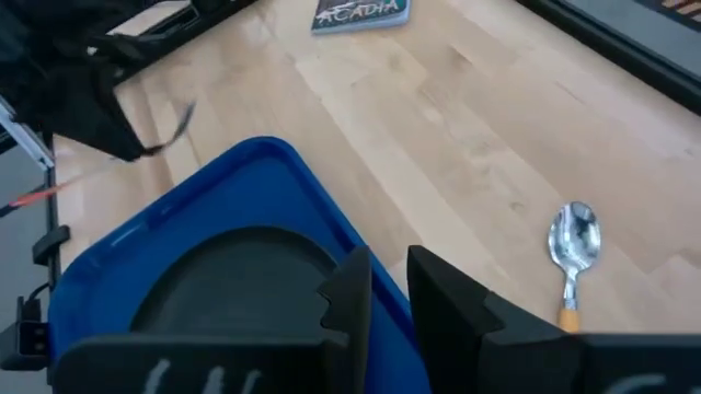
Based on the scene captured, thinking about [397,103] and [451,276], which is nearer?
[451,276]

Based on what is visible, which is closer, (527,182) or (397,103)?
(527,182)

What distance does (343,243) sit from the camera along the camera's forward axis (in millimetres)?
375

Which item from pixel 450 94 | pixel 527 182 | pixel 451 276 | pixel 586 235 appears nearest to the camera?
pixel 451 276

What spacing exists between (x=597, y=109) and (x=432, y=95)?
177mm

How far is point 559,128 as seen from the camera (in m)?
0.376

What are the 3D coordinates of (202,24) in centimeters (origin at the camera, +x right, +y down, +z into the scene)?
(-26.5, -31.1, 62.7)

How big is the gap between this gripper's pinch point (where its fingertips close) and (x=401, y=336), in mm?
242

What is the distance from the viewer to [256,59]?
560 mm

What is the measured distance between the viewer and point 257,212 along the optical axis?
1.398ft

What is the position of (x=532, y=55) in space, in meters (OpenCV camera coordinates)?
(0.219, -0.174, 0.426)

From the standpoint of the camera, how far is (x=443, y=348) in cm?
7.6

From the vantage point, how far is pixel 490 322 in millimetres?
61

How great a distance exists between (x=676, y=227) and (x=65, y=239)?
0.704m

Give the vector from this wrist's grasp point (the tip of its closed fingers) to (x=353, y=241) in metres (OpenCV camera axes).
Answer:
(-0.009, 0.023, 0.251)

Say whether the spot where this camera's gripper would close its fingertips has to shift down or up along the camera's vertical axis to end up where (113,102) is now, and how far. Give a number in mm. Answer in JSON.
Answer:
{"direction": "up", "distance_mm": 96}

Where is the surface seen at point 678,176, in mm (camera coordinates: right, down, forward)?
(301, -21, 324)

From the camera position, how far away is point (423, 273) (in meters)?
0.087

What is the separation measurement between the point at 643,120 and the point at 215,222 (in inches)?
18.93

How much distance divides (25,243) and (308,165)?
0.443 meters

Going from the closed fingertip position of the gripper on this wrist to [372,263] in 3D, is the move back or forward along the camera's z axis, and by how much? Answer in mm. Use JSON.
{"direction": "forward", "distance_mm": 234}

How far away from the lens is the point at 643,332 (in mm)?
281

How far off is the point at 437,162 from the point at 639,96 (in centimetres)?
21.7

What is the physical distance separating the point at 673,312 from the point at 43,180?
82.1cm

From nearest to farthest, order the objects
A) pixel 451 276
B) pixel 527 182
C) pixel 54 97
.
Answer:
pixel 451 276
pixel 54 97
pixel 527 182

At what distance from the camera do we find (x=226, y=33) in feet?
2.025

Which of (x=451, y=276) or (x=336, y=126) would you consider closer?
(x=451, y=276)
